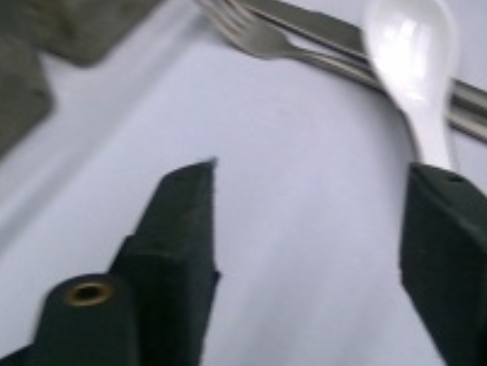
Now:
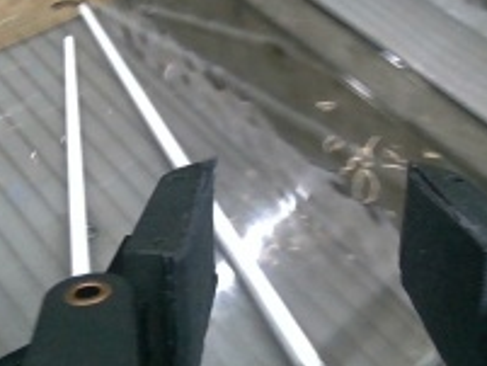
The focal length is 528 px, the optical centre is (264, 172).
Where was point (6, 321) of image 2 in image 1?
out of view
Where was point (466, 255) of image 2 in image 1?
on the gripper
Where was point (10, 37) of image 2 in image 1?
out of view
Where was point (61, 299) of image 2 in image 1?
on the gripper
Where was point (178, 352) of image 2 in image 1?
on the gripper
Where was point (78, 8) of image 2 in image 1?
out of view
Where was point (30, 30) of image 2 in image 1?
out of view
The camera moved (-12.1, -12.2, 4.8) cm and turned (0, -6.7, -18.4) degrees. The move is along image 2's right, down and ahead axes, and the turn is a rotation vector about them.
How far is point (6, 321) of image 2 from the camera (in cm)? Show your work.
Same point in image 1: out of view, so can't triangulate
Depth by eye ≈ 18.4 cm
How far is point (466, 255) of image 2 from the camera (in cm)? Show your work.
Same point in image 1: it moves with the camera, so can't triangulate
Depth by eye ≈ 7.8 cm
